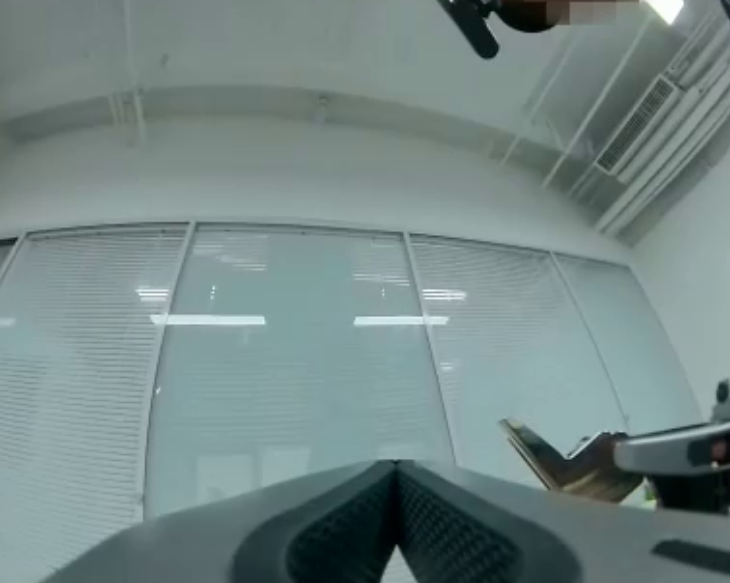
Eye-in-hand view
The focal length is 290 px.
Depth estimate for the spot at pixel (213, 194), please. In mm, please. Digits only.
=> 1481
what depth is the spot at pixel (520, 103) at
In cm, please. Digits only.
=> 182.2
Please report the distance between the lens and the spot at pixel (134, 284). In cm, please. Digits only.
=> 109.0
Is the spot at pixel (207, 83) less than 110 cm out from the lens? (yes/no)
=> No.
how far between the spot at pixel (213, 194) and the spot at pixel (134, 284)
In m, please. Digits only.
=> 0.652
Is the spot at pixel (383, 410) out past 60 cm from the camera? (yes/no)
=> Yes.
